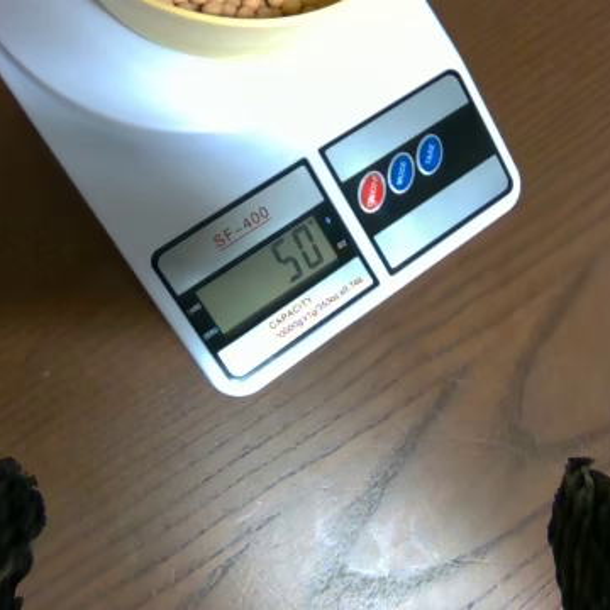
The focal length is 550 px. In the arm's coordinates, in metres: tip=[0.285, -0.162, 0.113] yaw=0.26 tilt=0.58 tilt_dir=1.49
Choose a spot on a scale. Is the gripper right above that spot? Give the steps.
Scale: pixel (287, 175)
Spot straight below the gripper: (232, 420)
Offset right in the image ≈ 0.015 m
Offset up in the image ≈ 0.089 m
Image right, in the arm's axes = (cos(yaw), sin(yaw)) = (cos(0.26), sin(0.26)) = (0.966, 0.257)
Image up, in the arm's axes = (-sin(yaw), cos(yaw)) = (-0.257, 0.966)
Move = offset right × image right + offset up × image up = 0.015 × (0.966, 0.257) + 0.089 × (-0.257, 0.966) = (-0.008, 0.090) m
Goal = tip + move = (0.285, -0.162) + (-0.008, 0.090) = (0.277, -0.072) m
Length of the move = √((-0.008)² + 0.090²) = 0.090 m
Lined up (within 0.02 m)? 0.090 ≥ 0.02, so no
